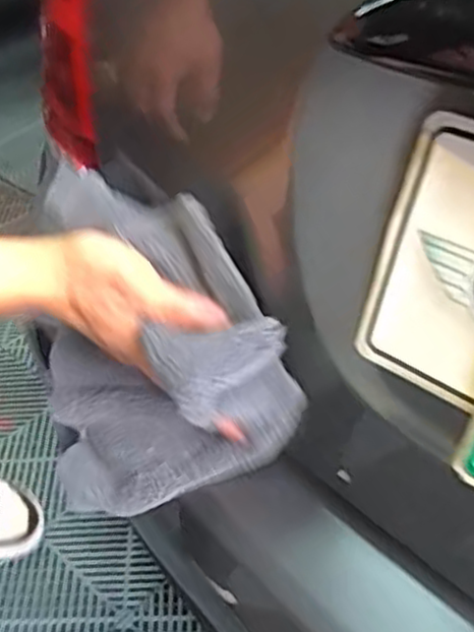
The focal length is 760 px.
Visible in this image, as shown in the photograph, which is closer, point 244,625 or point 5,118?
point 244,625

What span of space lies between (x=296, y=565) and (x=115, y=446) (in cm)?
17.3

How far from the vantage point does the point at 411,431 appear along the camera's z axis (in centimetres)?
38.2

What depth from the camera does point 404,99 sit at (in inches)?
12.98

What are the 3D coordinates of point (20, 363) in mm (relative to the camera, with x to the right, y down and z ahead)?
(-383, 83, 1317)

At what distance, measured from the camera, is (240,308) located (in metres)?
0.426

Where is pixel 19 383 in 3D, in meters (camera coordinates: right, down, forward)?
(-0.379, 0.118, 1.296)

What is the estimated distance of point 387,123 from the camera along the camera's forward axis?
1.119 feet

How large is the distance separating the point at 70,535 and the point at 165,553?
1.571ft

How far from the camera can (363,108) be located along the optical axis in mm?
344

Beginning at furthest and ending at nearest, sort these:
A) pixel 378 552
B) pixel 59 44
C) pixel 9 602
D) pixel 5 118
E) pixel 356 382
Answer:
pixel 5 118 > pixel 9 602 > pixel 59 44 > pixel 378 552 > pixel 356 382

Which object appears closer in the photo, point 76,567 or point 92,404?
point 92,404

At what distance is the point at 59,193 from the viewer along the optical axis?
0.519m

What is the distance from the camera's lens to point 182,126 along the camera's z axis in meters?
0.594

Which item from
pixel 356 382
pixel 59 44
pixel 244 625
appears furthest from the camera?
pixel 59 44

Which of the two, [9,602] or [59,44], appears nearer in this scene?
[59,44]

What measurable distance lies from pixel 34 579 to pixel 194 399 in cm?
75.2

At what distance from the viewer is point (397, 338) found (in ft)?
1.161

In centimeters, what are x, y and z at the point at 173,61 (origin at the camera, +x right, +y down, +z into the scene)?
(-4.8, -18.9, 58.1)

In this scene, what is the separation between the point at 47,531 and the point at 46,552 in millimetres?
31

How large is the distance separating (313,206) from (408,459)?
0.419 metres

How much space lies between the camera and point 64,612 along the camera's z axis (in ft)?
3.202

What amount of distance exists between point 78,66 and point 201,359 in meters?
0.296
